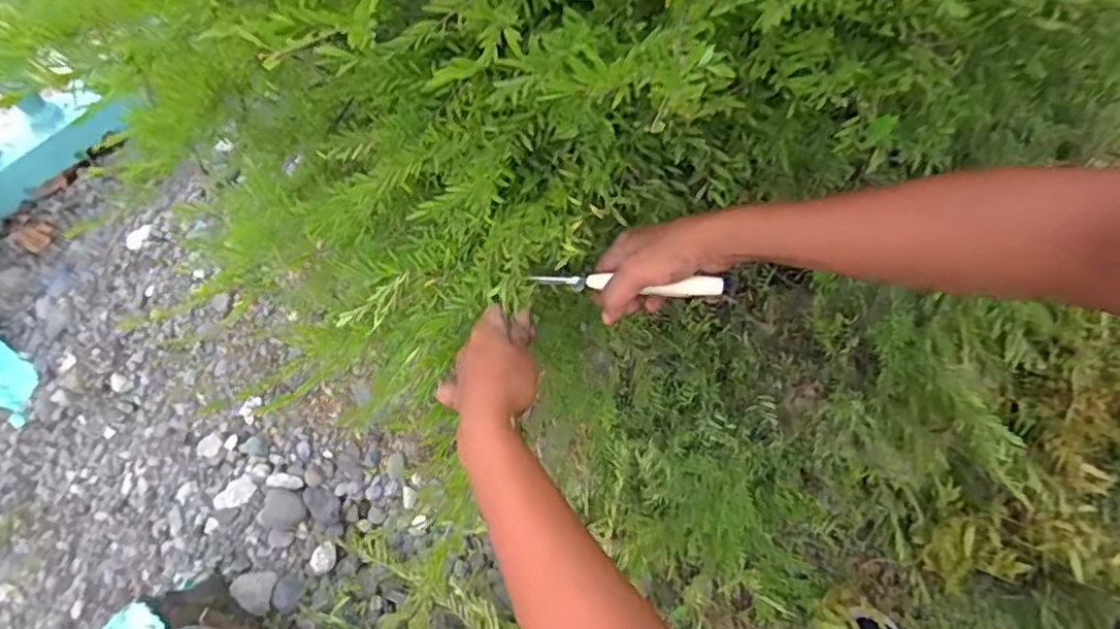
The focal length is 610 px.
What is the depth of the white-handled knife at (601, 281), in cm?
47.5
